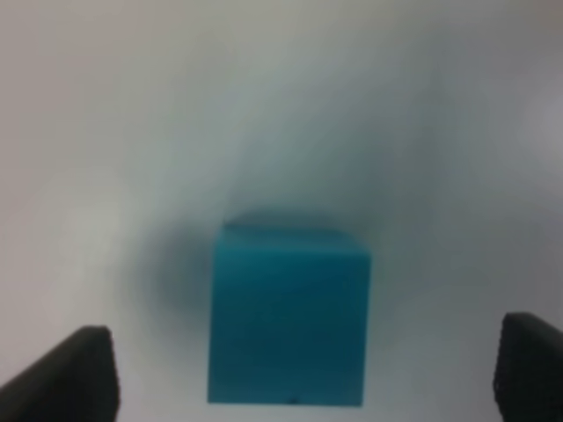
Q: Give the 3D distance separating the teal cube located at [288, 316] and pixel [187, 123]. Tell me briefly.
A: Around 0.059 meters.
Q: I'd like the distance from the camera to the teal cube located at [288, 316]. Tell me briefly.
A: The teal cube located at [288, 316] sits about 0.124 meters away.
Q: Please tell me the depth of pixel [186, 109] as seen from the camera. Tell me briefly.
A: Somewhere near 0.144 meters.
